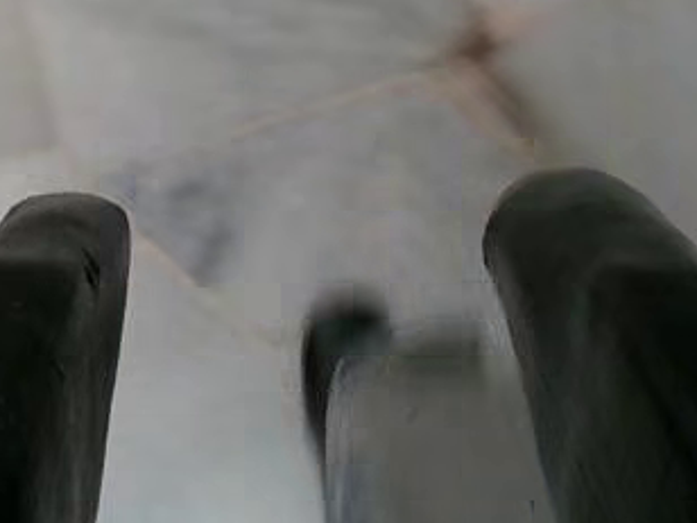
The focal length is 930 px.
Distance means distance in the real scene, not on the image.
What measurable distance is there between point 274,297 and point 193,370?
0.08 m

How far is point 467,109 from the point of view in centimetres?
66.2

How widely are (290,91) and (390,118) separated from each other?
0.07 metres

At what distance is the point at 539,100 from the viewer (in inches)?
26.19

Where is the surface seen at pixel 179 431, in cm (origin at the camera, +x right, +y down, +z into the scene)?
(-12.0, 11.9, 65.6)

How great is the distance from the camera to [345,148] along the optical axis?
658 mm

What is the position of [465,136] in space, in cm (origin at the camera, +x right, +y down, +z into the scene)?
(8.1, -9.0, 66.3)

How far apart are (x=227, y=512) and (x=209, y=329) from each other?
0.13 metres

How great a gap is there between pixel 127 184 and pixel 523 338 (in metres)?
0.58

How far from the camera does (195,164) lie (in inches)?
25.70

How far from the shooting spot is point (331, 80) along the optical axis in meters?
0.66

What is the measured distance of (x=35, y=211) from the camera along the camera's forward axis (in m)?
0.09

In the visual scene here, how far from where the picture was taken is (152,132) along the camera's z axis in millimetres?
651

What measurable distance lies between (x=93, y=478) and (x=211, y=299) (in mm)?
575

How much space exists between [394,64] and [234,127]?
0.406ft

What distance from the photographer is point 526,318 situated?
0.09 metres

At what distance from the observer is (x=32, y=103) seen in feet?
2.13

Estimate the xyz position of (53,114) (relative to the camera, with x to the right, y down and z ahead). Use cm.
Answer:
(-21.6, -10.7, 64.9)
